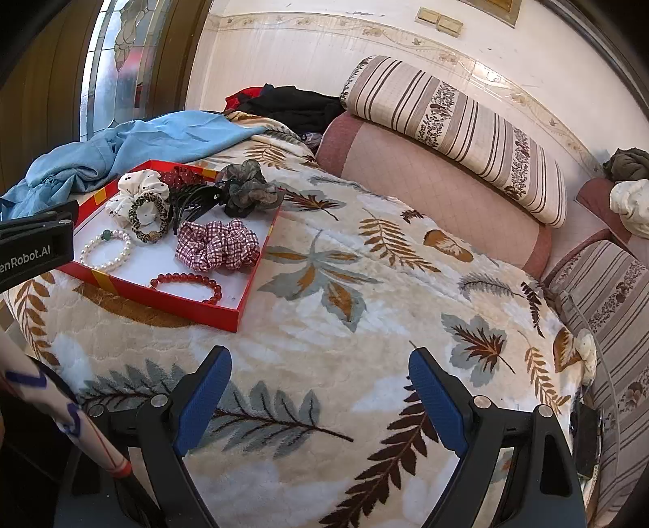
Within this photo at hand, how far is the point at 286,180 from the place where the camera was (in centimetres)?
47.7

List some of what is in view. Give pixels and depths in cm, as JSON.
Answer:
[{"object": "striped cushion", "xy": [454, 134], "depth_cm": 48.8}]

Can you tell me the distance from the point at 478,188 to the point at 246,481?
0.754m

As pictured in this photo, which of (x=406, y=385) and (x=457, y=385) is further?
(x=406, y=385)

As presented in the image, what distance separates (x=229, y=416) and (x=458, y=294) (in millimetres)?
377

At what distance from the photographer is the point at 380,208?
52.4 centimetres

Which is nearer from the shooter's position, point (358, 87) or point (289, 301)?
point (289, 301)

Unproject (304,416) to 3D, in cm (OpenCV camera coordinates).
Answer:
(-1.3, 10.3, 16.8)

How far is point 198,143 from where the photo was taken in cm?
49.9

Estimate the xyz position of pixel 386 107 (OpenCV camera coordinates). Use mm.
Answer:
(169, -443, 507)

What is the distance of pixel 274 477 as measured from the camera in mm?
129

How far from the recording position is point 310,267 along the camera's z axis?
1.014ft

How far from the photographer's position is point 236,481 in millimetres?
119

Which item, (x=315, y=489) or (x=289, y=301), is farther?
(x=289, y=301)

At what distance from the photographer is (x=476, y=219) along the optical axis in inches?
22.87

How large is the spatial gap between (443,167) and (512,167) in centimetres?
20.7

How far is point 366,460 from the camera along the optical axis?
0.499ft

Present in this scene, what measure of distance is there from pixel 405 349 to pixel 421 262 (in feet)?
0.642
